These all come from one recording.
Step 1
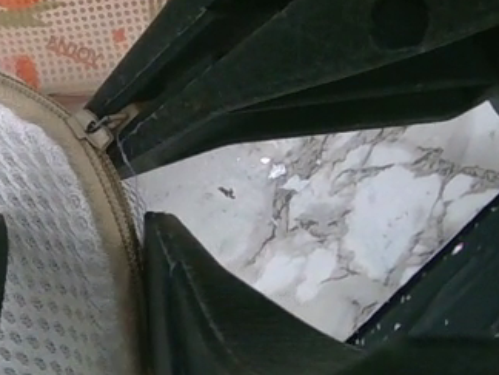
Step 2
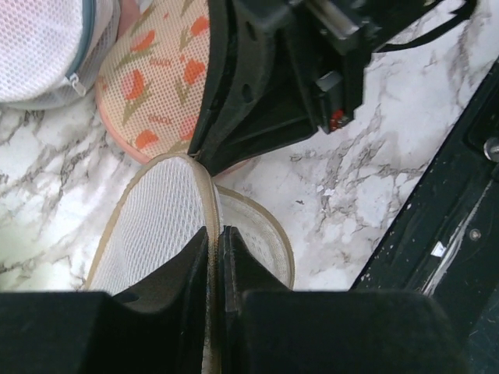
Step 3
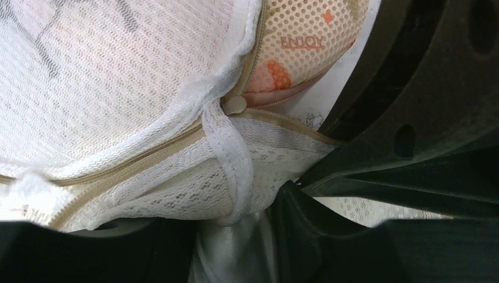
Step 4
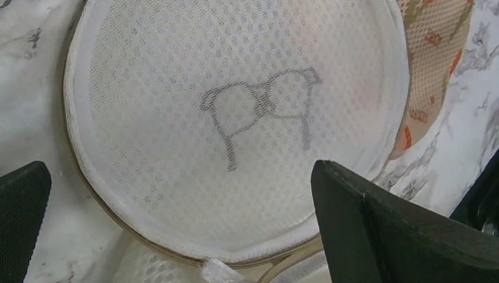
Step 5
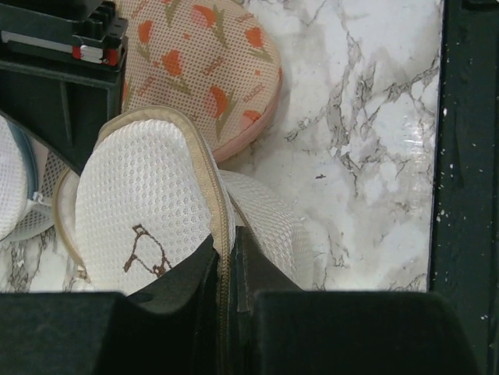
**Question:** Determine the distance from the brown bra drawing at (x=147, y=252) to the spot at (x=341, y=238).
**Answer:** about 18.0 cm

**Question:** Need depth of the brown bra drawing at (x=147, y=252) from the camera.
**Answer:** about 16.5 cm

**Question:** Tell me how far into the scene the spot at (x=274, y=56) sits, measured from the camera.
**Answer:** about 29.9 cm

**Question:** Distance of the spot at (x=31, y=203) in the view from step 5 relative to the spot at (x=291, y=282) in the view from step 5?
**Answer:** about 26.2 cm

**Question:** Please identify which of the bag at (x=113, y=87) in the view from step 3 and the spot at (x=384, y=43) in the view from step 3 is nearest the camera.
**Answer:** the spot at (x=384, y=43) in the view from step 3

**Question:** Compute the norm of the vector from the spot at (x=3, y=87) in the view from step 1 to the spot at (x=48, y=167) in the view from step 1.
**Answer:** about 2.0 cm

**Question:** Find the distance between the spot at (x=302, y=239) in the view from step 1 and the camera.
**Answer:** about 33.1 cm

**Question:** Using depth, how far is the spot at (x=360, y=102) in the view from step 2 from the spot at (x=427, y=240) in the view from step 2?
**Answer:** about 25.2 cm

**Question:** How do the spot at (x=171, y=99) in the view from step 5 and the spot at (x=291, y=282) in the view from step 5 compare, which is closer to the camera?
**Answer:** the spot at (x=291, y=282) in the view from step 5

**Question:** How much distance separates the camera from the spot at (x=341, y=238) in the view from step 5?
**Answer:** about 29.0 cm

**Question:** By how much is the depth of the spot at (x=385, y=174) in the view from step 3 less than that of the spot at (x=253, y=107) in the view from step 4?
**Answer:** 9.7 cm

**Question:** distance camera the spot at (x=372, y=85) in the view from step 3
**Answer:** about 8.3 cm

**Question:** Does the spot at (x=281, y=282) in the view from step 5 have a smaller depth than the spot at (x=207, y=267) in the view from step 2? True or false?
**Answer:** true

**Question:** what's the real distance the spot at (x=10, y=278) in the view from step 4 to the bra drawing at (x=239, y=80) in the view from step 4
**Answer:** about 11.4 cm

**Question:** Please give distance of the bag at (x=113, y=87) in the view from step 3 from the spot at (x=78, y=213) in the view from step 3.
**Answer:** about 4.9 cm

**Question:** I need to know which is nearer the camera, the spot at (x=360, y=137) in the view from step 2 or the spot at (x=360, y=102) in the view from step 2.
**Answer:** the spot at (x=360, y=102) in the view from step 2

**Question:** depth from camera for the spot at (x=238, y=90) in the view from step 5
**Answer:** about 29.7 cm

